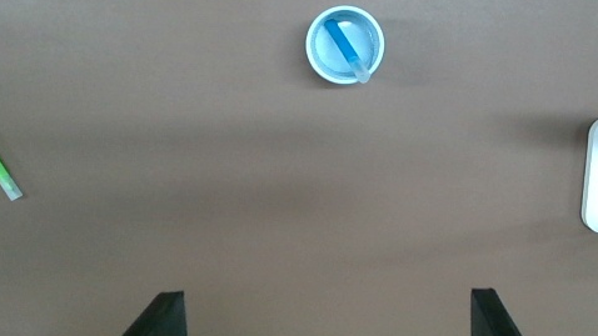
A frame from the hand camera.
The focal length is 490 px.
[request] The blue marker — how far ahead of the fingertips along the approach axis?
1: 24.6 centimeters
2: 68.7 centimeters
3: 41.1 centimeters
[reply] 3
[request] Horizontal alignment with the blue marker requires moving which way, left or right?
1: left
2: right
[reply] 2
